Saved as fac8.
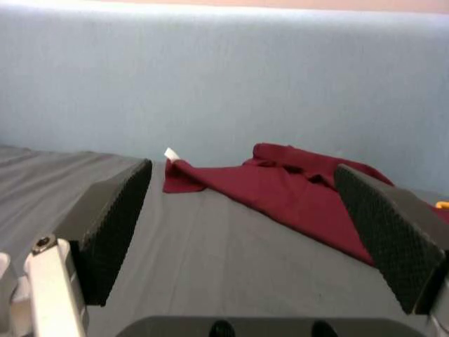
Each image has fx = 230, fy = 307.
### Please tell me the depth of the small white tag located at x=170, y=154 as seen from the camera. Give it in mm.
~512 mm

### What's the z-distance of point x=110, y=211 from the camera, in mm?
~85 mm

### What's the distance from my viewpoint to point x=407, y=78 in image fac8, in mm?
~421 mm

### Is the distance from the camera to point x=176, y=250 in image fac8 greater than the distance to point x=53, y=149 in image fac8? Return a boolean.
False

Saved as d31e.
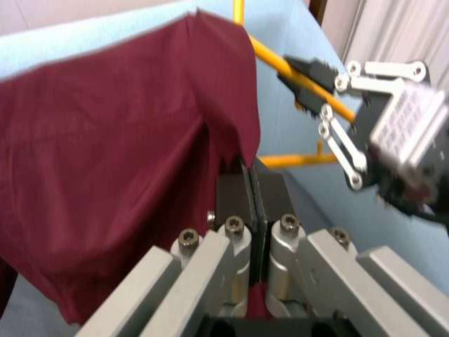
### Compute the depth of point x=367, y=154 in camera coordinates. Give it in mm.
~186 mm

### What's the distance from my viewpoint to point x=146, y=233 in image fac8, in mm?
~373 mm

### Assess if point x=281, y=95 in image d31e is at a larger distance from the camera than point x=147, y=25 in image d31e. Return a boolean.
True

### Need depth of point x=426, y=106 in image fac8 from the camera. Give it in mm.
~434 mm

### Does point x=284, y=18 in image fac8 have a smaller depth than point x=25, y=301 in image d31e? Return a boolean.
True

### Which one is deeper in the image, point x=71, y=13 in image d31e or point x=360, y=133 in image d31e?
Point x=71, y=13 in image d31e

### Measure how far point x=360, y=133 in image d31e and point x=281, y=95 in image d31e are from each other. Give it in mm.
~507 mm

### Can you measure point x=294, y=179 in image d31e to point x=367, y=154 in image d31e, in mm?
~559 mm

